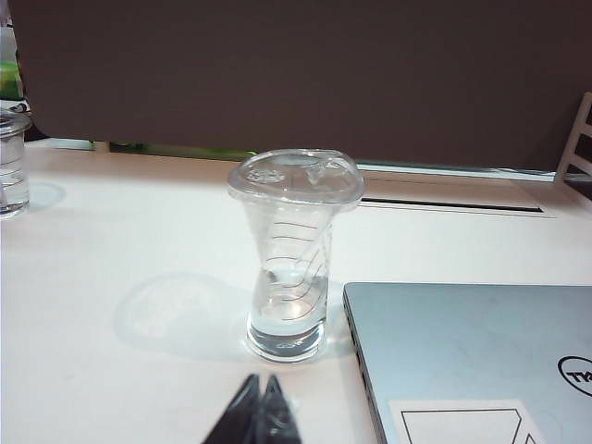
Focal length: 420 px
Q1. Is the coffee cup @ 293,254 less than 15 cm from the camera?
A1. no

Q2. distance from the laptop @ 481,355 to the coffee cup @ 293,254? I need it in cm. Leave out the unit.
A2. 16.1

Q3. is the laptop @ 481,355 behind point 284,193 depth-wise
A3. yes

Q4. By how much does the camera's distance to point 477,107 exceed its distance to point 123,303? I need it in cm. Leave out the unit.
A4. 30.1

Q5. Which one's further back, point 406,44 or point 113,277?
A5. point 406,44

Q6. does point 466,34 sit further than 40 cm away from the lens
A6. yes

